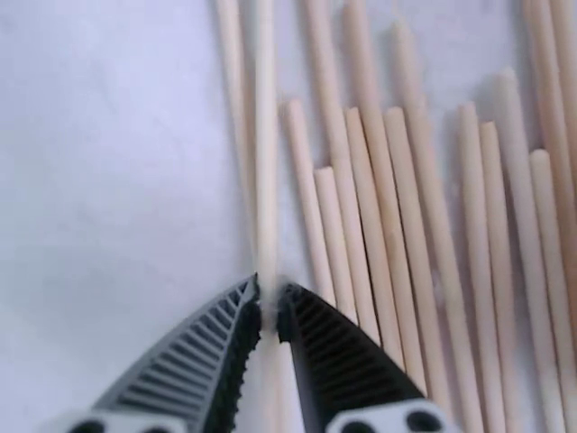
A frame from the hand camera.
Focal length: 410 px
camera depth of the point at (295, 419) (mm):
139
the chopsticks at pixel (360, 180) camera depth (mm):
121
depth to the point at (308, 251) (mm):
128
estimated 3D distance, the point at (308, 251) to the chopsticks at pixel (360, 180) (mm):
27
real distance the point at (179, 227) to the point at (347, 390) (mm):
71
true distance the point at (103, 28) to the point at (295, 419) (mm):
136
